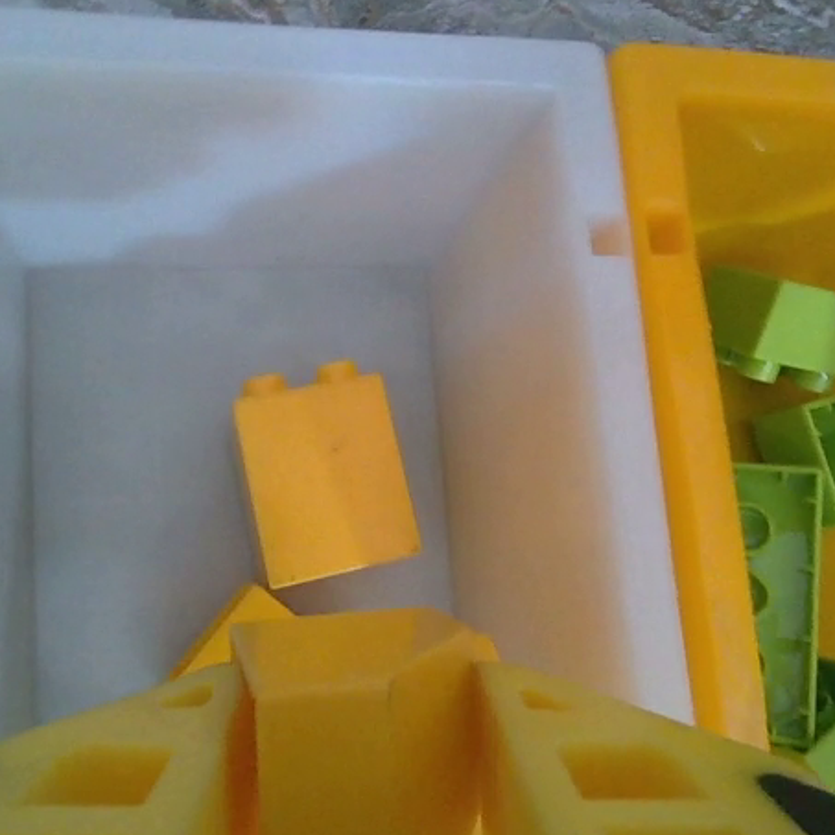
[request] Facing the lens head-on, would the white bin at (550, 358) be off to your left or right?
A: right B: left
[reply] B: left
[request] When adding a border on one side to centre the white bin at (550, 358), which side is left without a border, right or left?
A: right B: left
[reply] B: left
